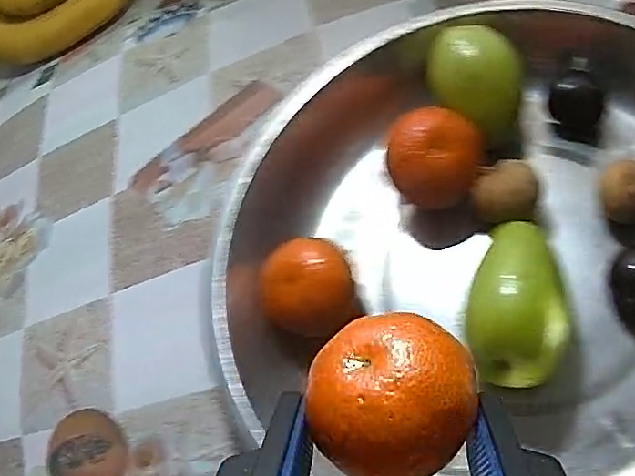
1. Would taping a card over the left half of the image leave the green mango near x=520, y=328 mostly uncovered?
yes
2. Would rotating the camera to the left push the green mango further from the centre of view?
yes
